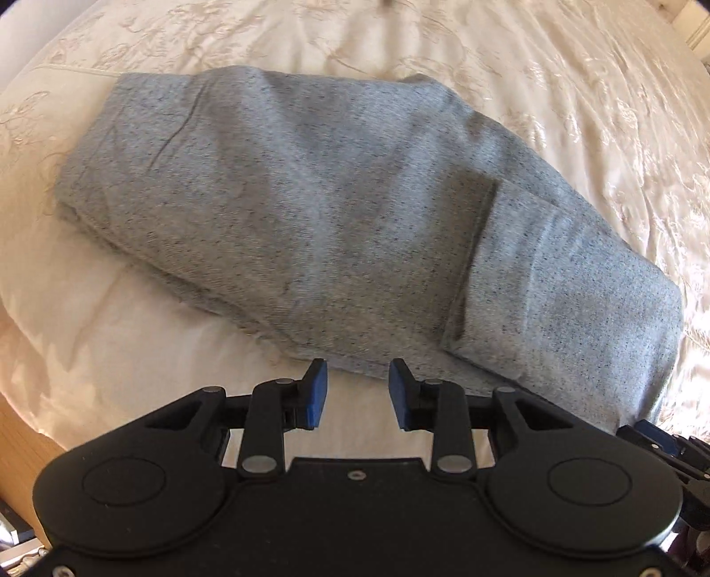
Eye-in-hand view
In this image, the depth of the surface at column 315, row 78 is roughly 27.2 cm.
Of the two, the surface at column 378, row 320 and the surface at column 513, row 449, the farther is the surface at column 378, row 320.
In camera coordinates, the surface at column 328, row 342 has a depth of 22.8 cm.
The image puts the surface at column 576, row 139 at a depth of 32.7 cm.
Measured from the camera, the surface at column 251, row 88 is 26.0 cm away.
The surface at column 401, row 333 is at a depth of 23.1 cm.
